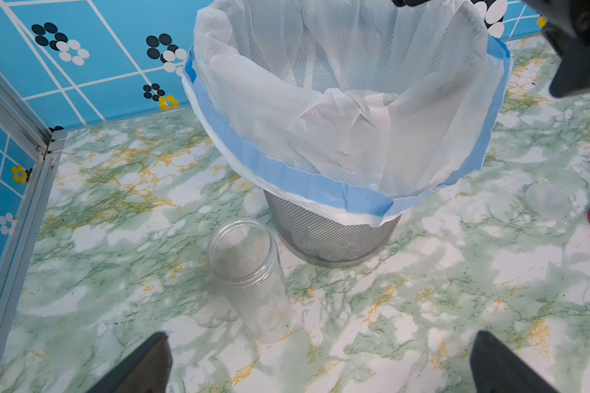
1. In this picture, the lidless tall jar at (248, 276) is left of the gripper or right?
left
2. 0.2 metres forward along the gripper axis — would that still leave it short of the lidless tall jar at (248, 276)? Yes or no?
No
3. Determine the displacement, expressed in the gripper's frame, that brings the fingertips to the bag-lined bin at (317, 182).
0.002 metres right, 0.027 metres down, 0.152 metres forward
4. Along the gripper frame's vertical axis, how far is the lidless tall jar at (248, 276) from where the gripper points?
0.077 metres down
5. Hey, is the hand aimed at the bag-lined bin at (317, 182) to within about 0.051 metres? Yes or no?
Yes
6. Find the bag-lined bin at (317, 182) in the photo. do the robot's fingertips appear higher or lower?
Lower
